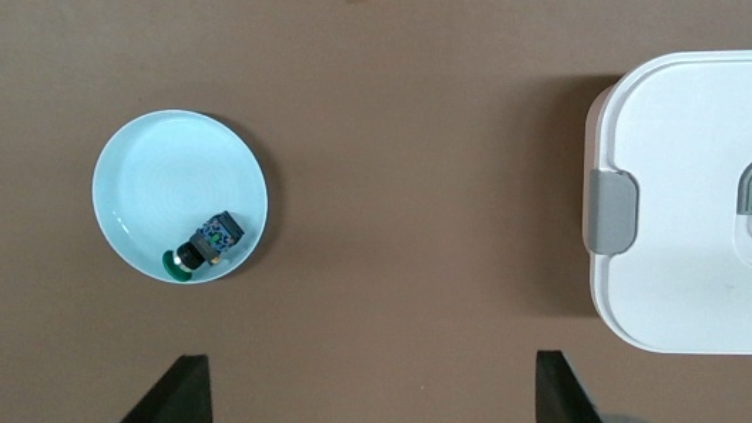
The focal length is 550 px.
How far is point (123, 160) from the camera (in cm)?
57.9
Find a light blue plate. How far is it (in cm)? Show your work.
Pixel: (174, 170)
Endpoints: (93, 197), (267, 197)
Size in the image = 267 − 93 = 174 px
Physical size ≈ 18.5 cm
Depth = focal length × physical size / size in the image = 550 × 18.5 / 174 = 58.5 cm
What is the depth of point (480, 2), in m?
0.55
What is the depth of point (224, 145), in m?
0.57
